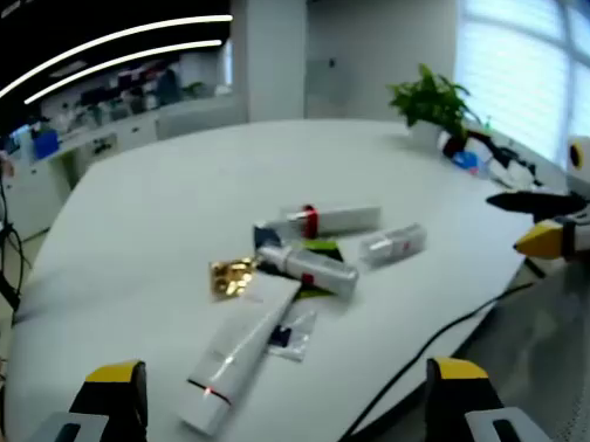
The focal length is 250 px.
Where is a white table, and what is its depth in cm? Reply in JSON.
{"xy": [149, 204], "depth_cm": 47.5}
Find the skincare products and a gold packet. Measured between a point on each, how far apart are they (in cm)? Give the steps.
Skincare products: pixel (307, 256), depth: about 28.9 cm
Gold packet: pixel (231, 276), depth: about 30.9 cm
Offset in the image plane: about 9.6 cm
Depth offset = 30.9 - 28.9 = 2.0 cm
Straight-line distance = sqrt(offset in the image plane^2 + depth offset^2) = sqrt(9.6^2 + 2.0^2) = 9.8 cm
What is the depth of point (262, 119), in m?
2.539
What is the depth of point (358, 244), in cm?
35.8
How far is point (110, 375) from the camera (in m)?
0.080
